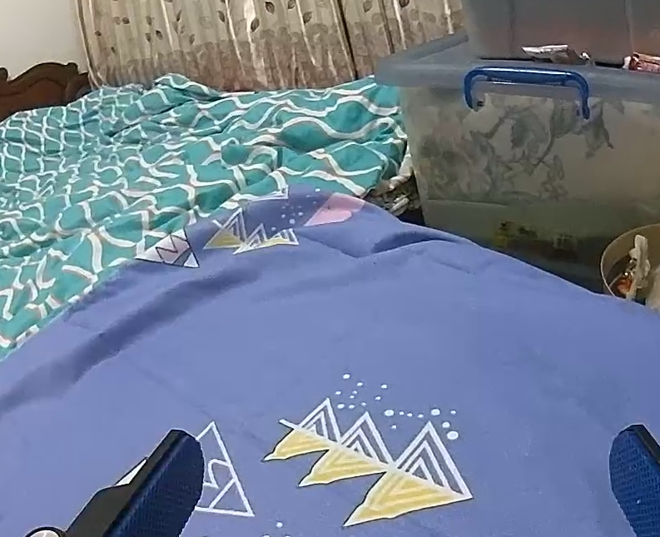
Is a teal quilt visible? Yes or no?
yes
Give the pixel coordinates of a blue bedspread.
(339, 363)
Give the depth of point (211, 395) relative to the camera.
0.413 m
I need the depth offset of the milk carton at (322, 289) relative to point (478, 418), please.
not in view
